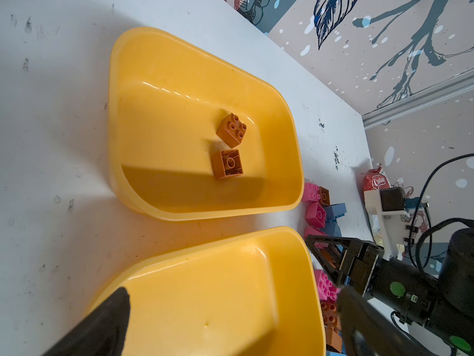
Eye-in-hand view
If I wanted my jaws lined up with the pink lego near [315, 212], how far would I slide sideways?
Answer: right: 151 millimetres
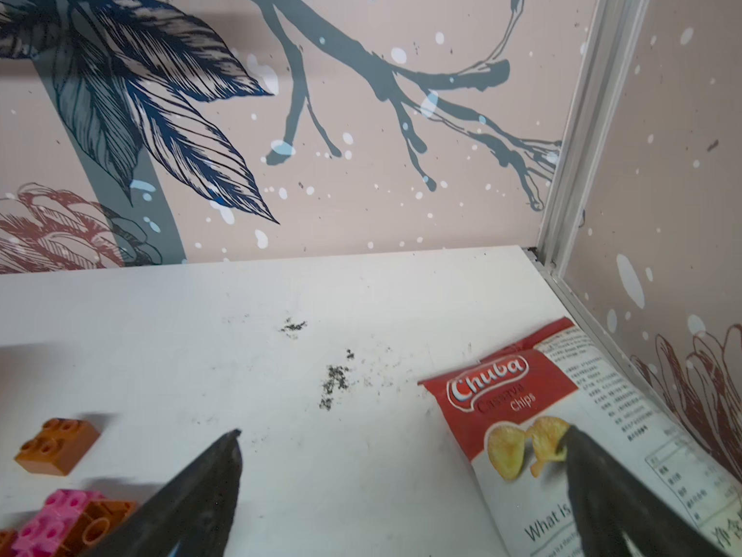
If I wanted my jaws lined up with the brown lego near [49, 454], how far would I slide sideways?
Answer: left: 266 millimetres
